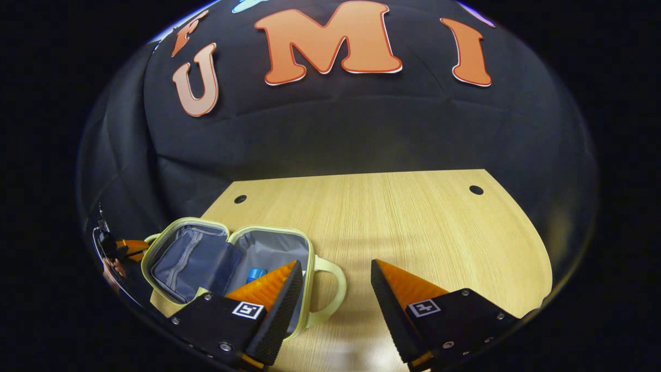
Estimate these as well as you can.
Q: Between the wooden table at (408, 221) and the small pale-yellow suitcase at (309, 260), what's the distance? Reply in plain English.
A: I get 26.1 cm.
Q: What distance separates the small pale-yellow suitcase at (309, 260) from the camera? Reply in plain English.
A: Maybe 28.7 cm.
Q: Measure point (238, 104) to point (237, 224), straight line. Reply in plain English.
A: I get 41.7 cm.
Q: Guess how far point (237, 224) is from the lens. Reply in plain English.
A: Looks like 48.6 cm.
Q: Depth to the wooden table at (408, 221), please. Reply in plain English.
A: That's 40.1 cm.
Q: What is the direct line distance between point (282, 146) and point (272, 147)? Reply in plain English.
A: Just about 3.7 cm.
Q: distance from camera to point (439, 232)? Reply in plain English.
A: It's about 34.9 cm away.
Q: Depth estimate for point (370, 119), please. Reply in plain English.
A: I'd say 43.7 cm.
